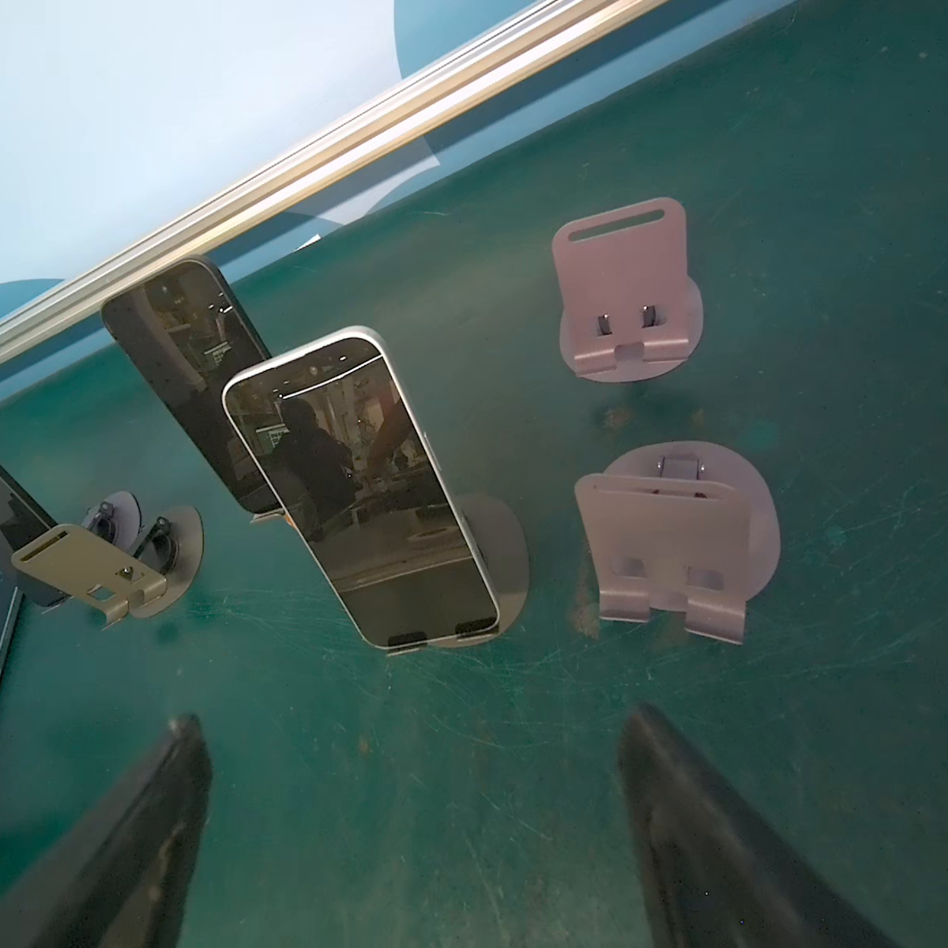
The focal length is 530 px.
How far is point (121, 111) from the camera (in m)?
0.456
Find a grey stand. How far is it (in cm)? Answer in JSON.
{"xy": [680, 515], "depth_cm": 19.9}
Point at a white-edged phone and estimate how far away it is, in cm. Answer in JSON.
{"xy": [317, 409], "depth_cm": 20.5}
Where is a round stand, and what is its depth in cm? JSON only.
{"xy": [633, 370], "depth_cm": 30.5}
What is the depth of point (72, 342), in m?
0.628
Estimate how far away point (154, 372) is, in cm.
28.9
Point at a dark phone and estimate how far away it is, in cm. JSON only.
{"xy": [174, 321], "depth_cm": 27.2}
